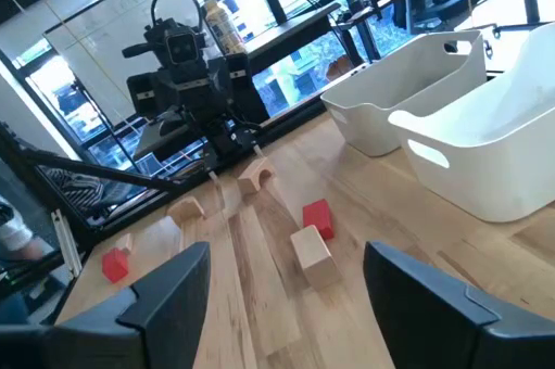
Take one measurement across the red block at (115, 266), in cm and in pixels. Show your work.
True size ≈ 5.6 cm
Endpoints: (115, 249), (115, 282)
Apparent size = 282 - 249 = 33 px
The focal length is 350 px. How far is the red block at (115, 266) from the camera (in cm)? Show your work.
Distance = focal length × true size / apparent size = 350 × 5.6 / 33 = 59.4 cm
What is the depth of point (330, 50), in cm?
321.4
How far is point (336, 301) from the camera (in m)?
0.31
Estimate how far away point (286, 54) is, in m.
1.11
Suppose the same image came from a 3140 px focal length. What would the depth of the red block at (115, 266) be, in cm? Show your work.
Distance = focal length × true size / apparent size = 3140 × 5.6 / 33 = 532.8 cm
